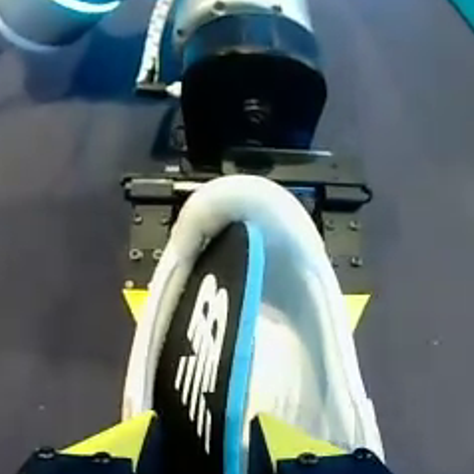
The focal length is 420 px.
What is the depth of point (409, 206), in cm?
26.3
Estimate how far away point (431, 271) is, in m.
0.241
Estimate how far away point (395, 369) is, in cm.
21.8
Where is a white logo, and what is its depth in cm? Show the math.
Location: (194, 379)
Endpoints: (192, 420), (210, 276)
Apparent size = √((210 - 192)² + (420 - 276)²) = 145 px
True size ≈ 4.9 cm
Depth = focal length × true size / apparent size = 420 × 4.9 / 145 = 14.2 cm
